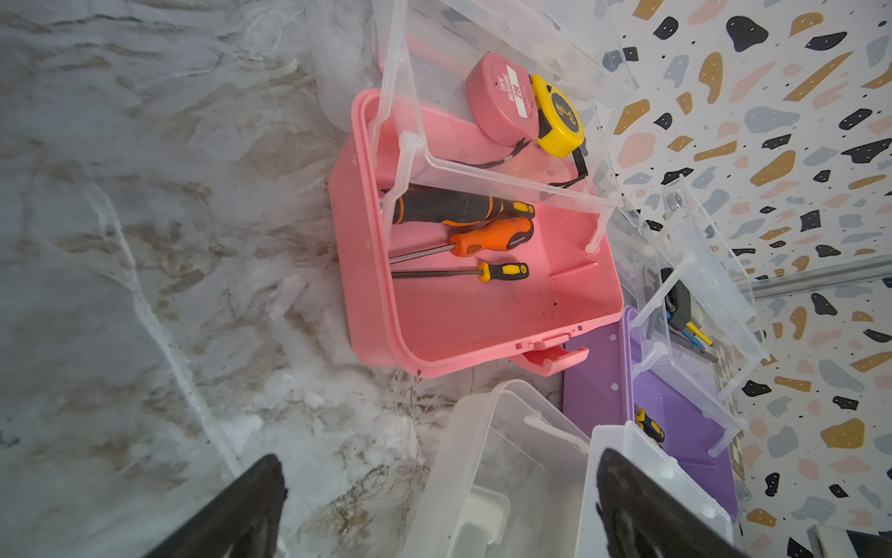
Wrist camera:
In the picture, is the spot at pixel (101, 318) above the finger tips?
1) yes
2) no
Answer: 1) yes
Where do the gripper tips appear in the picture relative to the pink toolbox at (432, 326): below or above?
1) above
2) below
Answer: 2) below
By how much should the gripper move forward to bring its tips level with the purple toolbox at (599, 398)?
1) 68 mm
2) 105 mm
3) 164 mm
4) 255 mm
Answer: 3) 164 mm
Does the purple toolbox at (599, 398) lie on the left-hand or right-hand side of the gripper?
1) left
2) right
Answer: 2) right
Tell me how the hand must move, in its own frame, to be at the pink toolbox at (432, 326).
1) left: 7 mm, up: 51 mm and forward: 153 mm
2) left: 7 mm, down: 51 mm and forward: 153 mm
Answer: 2) left: 7 mm, down: 51 mm and forward: 153 mm
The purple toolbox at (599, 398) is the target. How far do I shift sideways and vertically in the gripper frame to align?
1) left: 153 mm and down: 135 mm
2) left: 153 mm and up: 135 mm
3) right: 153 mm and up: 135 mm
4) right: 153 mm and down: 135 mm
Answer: 4) right: 153 mm and down: 135 mm
